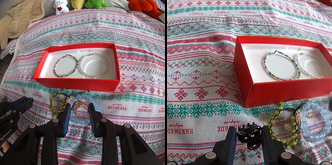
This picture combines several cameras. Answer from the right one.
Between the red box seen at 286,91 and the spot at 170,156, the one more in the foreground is the spot at 170,156.
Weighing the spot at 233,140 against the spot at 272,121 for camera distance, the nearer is the spot at 233,140.
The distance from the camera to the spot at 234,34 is 26.8 cm.
